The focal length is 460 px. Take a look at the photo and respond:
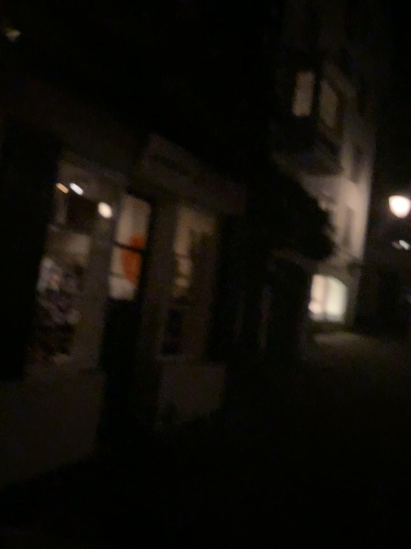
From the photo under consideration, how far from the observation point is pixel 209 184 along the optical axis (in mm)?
4758

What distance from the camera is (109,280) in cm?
428

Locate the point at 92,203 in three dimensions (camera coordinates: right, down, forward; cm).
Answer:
(-93, -54, 384)

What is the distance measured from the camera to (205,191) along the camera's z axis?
188 inches

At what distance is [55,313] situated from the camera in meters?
3.79

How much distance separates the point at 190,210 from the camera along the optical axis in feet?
15.7

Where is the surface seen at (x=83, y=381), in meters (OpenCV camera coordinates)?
(-1.00, 0.93, 3.84)

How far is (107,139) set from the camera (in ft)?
12.2

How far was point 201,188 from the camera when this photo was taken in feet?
15.5

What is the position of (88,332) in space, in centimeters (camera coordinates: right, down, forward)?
(-101, 55, 402)

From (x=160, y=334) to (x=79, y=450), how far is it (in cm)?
139

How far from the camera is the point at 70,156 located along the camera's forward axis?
3523 mm

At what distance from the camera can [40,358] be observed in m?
3.49

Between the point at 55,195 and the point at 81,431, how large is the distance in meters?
1.90
